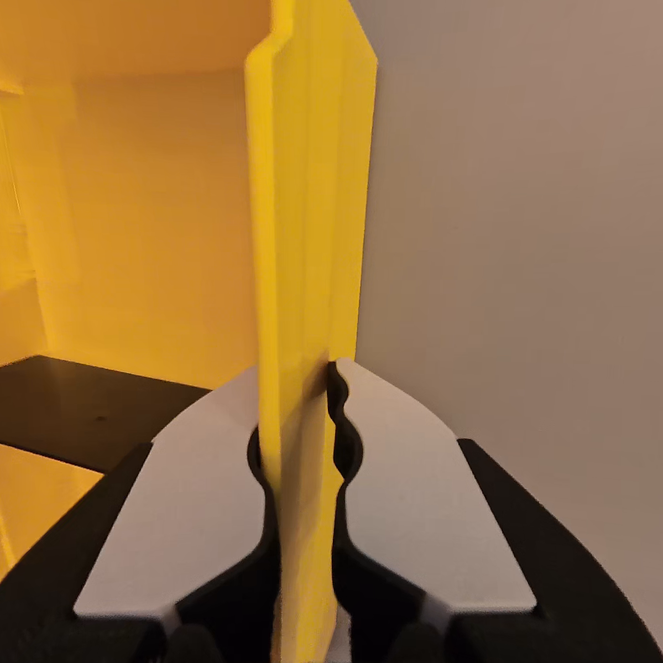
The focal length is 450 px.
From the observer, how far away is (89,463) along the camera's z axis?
14.3cm

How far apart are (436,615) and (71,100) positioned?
0.23 m

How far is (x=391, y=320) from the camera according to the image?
0.594 ft

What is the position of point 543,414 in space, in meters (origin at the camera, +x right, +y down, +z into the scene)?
(0.079, 0.033, 0.168)

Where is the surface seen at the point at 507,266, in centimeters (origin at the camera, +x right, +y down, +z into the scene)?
(6.0, -2.0, 16.2)

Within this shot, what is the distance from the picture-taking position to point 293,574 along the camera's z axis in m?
0.12

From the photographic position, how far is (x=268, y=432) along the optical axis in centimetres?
9.8

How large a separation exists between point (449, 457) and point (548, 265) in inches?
3.76

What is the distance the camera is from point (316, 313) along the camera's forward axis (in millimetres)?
123

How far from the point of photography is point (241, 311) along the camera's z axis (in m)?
0.20

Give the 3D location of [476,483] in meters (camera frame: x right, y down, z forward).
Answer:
(0.028, 0.030, 0.083)

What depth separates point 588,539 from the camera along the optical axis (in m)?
0.17

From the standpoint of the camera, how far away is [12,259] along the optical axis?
22.0cm

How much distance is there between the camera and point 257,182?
0.09 meters
